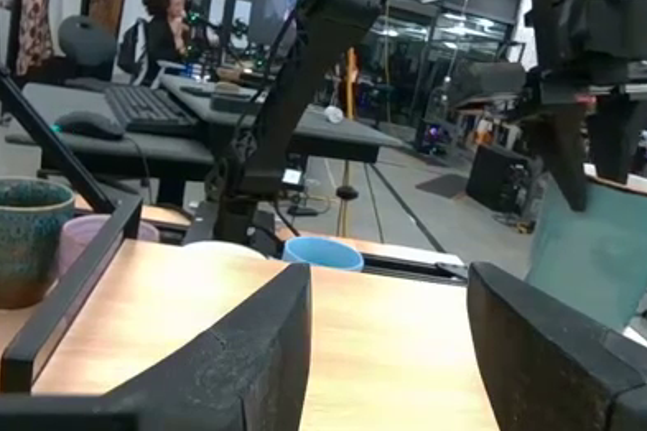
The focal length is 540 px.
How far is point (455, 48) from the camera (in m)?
5.041
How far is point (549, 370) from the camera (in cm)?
7.3
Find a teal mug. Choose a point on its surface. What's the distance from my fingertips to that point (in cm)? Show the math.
Where the fingertips would meet: pixel (396, 281), depth ~ 10.9 cm
Teal mug: pixel (13, 211), depth ~ 47.4 cm
Forward = object depth - fingertip depth = 47.4 - 10.9 = 36.5 cm
Right of the fingertips ~ -30.6 cm
Down from the fingertips ~ 0.0 cm
Straight-line distance = sqrt(forward**2 + right**2 + down**2) = sqrt(36.5**2 + (-30.6)**2 + 0.0**2) = 47.6 cm
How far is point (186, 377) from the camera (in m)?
0.061
